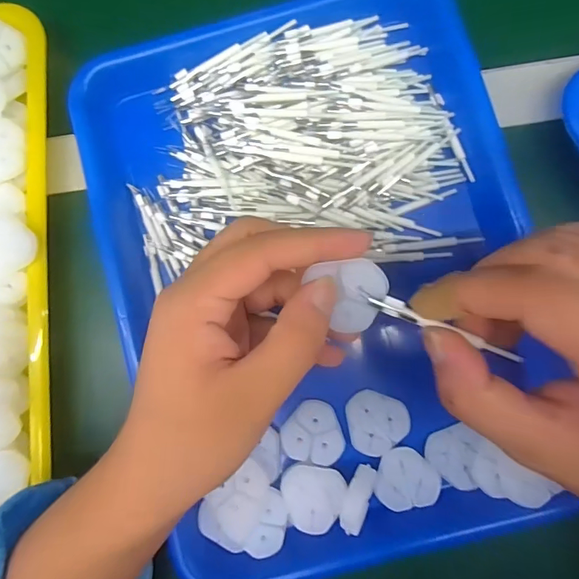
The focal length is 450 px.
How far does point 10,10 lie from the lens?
10.29 inches

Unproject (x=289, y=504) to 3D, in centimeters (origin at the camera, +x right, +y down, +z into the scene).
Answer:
(0.0, 12.3, 27.0)

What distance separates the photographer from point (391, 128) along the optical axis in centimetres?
26.3

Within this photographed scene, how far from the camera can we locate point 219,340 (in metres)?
0.19

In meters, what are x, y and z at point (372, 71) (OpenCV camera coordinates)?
(0.052, -0.137, 0.271)

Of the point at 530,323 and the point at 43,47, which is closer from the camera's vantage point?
the point at 530,323

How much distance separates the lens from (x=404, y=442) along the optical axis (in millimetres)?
281

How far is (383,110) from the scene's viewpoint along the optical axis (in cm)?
26.0

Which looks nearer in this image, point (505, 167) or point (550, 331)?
point (550, 331)

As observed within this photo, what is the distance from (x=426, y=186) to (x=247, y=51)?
0.14m

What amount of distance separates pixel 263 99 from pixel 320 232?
116 mm

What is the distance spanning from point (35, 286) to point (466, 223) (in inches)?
10.72

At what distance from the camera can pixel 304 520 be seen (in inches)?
10.63

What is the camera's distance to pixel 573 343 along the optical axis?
157 millimetres

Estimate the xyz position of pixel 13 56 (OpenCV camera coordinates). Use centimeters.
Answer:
(-18.3, -15.5, 27.2)

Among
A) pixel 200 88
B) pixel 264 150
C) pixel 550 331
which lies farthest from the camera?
pixel 200 88

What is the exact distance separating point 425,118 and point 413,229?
0.07 metres

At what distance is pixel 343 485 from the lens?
0.904ft

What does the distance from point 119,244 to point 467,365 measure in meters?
0.20

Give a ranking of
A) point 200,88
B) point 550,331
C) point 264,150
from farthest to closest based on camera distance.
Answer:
point 200,88 → point 264,150 → point 550,331

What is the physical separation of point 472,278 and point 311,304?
0.208ft

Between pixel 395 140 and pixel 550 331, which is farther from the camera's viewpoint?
pixel 395 140

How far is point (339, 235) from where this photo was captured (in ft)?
0.63
